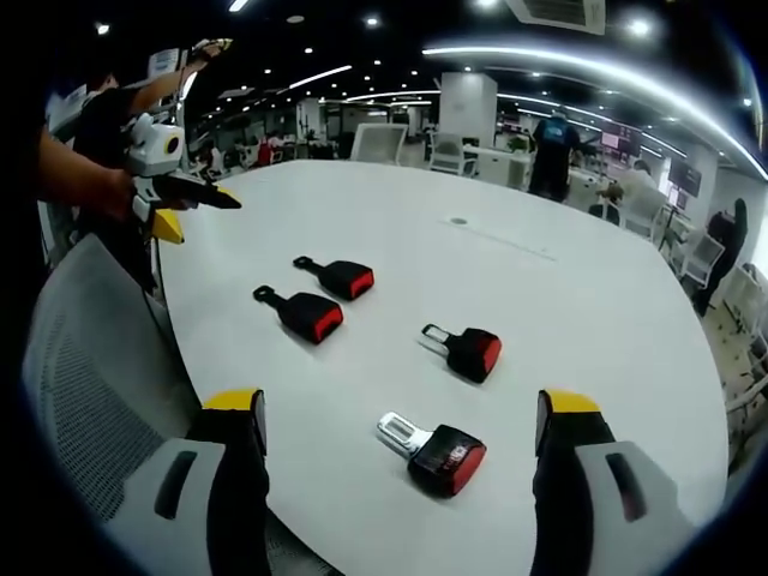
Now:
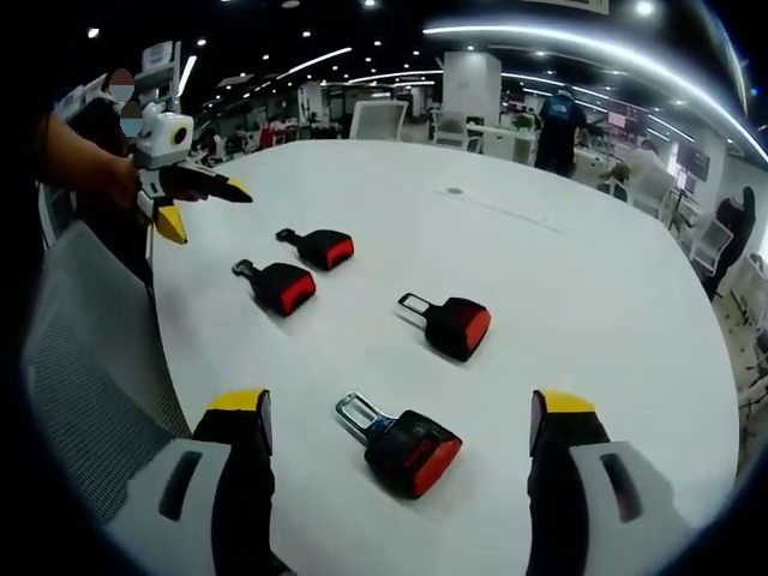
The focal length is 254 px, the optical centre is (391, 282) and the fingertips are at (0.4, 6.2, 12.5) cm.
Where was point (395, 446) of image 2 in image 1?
[432, 455]
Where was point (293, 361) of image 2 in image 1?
[329, 386]
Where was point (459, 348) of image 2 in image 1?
[476, 372]
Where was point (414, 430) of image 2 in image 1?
[447, 440]
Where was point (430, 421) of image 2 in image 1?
[460, 432]
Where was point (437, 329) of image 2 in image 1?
[457, 356]
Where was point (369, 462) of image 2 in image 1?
[408, 470]
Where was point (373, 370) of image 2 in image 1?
[405, 392]
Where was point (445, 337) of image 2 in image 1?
[465, 363]
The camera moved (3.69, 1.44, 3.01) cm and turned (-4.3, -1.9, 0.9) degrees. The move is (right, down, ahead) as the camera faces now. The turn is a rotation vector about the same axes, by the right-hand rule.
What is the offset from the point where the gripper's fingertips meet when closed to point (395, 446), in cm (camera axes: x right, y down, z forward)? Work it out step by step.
In image 1: (432, 455)
Lens distortion: too large to triangulate
Depth ≈ 13.1 cm
Right of the camera ≈ 0.2 cm
Down from the camera ≈ 10.0 cm
From the fingertips = (right, down, depth) − fingertips = (0.2, 10.0, 13.1) − (0.4, 6.2, 12.5) = (-0.2, 3.8, 0.6) cm
Between the fingers? no
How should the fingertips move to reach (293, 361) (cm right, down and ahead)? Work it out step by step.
In image 1: (329, 386)
Lens distortion: too large to triangulate
Depth ≈ 21.4 cm
Right of the camera ≈ -9.1 cm
Down from the camera ≈ 7.3 cm
From the fingertips = (right, down, depth) − fingertips = (-9.1, 7.3, 21.4) − (0.4, 6.2, 12.5) = (-9.5, 1.1, 8.9) cm
Between the fingers? no
